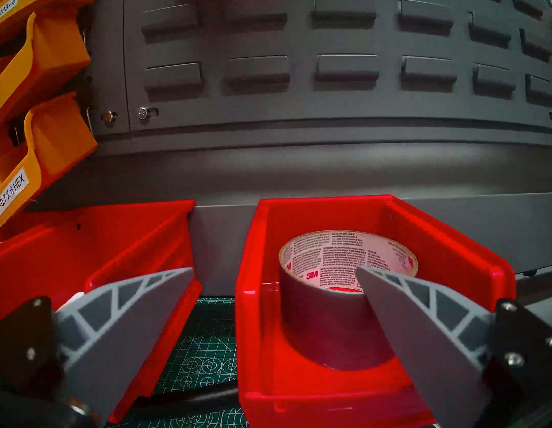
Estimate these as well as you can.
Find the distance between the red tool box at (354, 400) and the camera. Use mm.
I'd estimate 80 mm.
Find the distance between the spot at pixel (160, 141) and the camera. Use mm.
I'd estimate 215 mm.
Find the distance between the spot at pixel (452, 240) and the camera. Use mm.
I'd estimate 112 mm.
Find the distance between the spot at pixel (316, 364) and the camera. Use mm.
I'd estimate 130 mm.
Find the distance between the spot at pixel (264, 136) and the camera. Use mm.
I'd estimate 213 mm.
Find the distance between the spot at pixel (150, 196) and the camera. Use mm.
I'd estimate 239 mm.
